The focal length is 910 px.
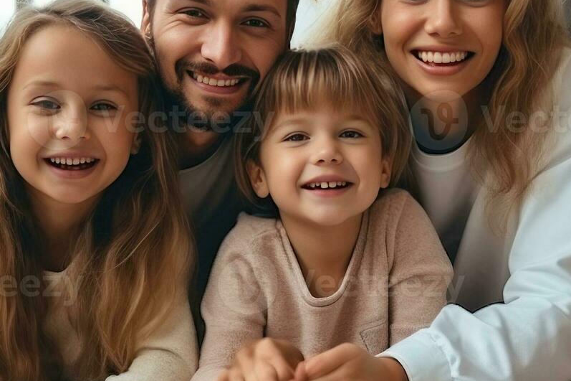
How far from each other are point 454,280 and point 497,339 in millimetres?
296

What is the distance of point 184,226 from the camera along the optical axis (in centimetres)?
123

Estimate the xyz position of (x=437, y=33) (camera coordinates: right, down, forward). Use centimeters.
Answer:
(21, -21, 123)

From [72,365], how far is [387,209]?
0.47 metres

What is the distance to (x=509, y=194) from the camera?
1253 mm

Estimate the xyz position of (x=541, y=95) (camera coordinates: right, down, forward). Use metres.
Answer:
(0.36, -0.13, 1.29)

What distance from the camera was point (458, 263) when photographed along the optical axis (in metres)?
1.35

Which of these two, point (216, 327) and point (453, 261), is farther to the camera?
point (453, 261)

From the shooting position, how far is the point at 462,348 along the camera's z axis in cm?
103

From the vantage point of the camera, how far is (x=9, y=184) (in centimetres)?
122

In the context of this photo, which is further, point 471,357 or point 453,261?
point 453,261

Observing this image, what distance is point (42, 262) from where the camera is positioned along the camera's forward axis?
1.25 metres

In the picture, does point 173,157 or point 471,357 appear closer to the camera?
point 471,357

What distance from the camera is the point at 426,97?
131 cm

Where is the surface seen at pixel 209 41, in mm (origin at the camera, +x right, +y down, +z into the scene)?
(-106, -206, 1260)

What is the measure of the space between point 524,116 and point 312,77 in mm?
321

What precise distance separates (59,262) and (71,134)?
222mm

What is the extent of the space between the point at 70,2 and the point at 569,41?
74 centimetres

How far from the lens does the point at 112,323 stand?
1.17 metres

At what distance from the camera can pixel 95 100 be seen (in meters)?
1.17

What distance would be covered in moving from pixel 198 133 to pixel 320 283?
286mm
